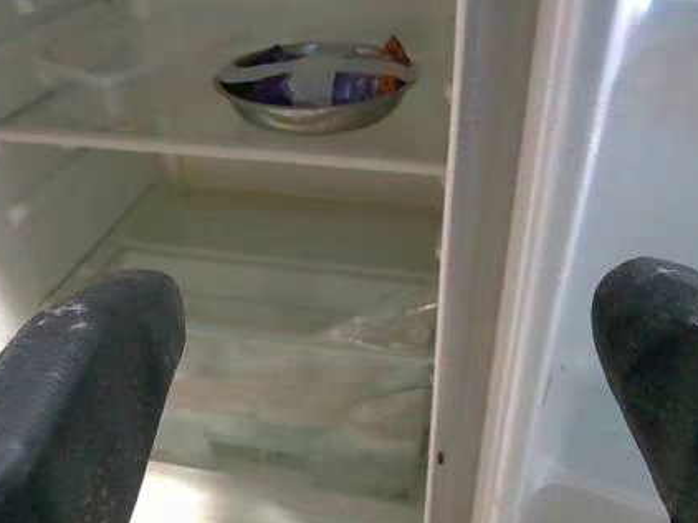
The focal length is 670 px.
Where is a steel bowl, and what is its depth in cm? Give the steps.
Pixel: (311, 86)
Edges: (221, 94), (414, 82)
Size in the image = √((414 - 221)² + (94 - 82)²) = 193 px
Actual size ≈ 14.6 cm
Distance = focal length × actual size / size in the image = 670 × 14.6 / 193 = 50.7 cm
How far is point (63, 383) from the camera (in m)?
0.064
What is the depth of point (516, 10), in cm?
23.2
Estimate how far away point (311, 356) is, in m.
0.568
